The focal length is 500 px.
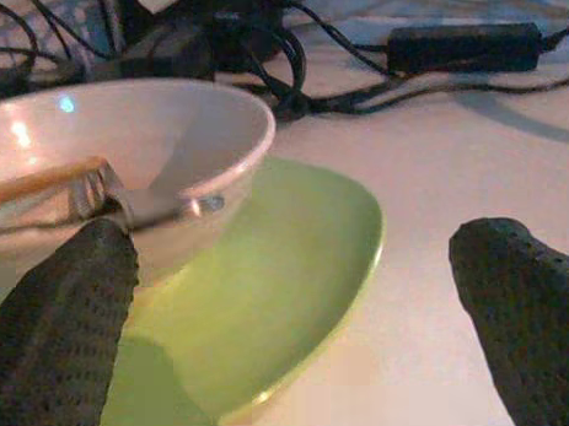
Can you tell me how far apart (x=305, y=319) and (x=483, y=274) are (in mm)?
108

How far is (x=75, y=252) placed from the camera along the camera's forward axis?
8.1 centimetres

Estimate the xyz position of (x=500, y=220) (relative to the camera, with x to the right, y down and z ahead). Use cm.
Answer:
(4.0, 0.1, 9.4)

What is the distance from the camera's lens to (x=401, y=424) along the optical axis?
16.2cm

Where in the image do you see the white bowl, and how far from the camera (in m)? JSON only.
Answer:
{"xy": [66, 154], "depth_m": 0.247}

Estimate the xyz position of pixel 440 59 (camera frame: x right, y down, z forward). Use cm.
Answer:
(14.3, -14.1, 45.9)

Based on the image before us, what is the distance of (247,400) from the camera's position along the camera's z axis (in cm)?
15.8

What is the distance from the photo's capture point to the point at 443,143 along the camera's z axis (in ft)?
1.115

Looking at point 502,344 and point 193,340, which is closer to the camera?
point 502,344

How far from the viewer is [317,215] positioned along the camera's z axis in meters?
0.248

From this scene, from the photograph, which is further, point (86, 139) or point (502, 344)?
point (86, 139)

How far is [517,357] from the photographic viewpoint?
0.267 ft

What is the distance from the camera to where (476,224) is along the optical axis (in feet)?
0.316

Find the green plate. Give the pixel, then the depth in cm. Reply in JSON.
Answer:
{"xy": [277, 281], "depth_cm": 21.4}

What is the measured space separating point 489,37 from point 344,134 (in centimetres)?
18.9

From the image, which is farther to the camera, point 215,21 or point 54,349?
point 215,21

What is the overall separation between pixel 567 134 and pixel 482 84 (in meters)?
0.108

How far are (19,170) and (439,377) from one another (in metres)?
0.206

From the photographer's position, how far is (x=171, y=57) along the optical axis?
0.310 metres
